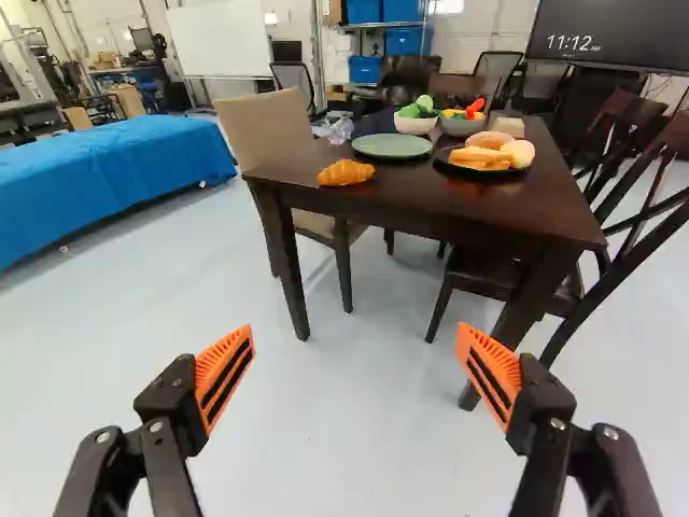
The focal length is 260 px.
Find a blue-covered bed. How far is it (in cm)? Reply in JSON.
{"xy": [109, 183], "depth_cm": 157.8}
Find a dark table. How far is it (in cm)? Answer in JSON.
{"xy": [430, 206], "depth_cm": 51.5}
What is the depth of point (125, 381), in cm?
96.8
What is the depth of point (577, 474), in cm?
10.3
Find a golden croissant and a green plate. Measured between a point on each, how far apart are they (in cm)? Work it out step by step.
Golden croissant: pixel (346, 173), depth ~ 57.5 cm
Green plate: pixel (391, 147), depth ~ 83.2 cm
Difference across the image ~ 22.7 cm
Depth difference = 83.2 - 57.5 = 25.7 cm
Distance = sqrt(difference across the image**2 + depth difference**2) = sqrt(22.7**2 + 25.7**2) = 34.3 cm
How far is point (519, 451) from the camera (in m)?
0.115
